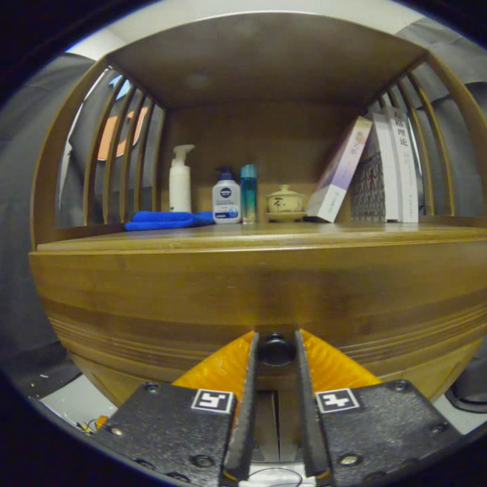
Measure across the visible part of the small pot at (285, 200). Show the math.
Physical span ≈ 7.2 cm
Opposite edges: (266, 198), (303, 198)
Span in pixels = 303 - 266 = 37 px
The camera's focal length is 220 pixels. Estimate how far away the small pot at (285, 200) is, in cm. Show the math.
Distance = focal length · physical span / span in pixels = 220 · 7.2 / 37 = 42.8 cm
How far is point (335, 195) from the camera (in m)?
0.340
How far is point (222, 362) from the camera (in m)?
0.102
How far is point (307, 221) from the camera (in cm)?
44.5
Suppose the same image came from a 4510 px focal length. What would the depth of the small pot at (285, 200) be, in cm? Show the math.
Distance = focal length · physical span / span in pixels = 4510 · 7.2 / 37 = 877.6 cm
